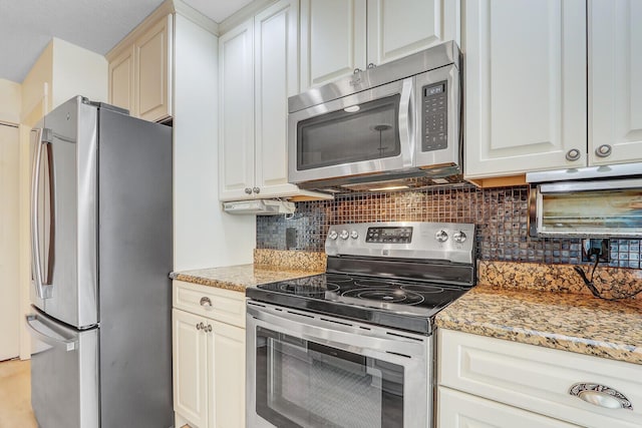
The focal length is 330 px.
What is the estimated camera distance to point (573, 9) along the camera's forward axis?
1.05 m

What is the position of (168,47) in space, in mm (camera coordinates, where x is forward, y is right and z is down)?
(1955, -906, -986)

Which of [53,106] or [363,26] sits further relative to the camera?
[53,106]

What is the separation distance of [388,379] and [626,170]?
3.18 ft

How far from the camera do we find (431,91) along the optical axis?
4.19 feet

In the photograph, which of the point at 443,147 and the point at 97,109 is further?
the point at 97,109

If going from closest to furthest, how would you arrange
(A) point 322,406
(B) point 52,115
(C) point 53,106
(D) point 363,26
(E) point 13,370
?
(A) point 322,406, (D) point 363,26, (B) point 52,115, (C) point 53,106, (E) point 13,370

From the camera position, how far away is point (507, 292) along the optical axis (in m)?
1.32

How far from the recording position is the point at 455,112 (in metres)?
1.24

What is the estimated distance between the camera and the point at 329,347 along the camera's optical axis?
1.19m

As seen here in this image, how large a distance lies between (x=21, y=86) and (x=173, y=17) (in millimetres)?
2122

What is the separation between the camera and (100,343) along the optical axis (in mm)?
1601

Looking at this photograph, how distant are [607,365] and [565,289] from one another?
2.02ft

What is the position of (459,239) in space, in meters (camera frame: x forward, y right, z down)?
(1.47, 0.62, 0.11)

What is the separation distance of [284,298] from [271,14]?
1.57 m

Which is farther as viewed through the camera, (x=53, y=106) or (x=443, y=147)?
(x=53, y=106)

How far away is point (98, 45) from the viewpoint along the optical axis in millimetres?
2375

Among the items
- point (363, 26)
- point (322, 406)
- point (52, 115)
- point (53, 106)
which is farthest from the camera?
point (53, 106)

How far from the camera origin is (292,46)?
176cm

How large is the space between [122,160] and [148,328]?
0.91 meters

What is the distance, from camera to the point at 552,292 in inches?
51.6

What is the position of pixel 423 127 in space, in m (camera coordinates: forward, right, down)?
(1.30, 0.40, -0.34)

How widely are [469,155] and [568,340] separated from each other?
2.24ft
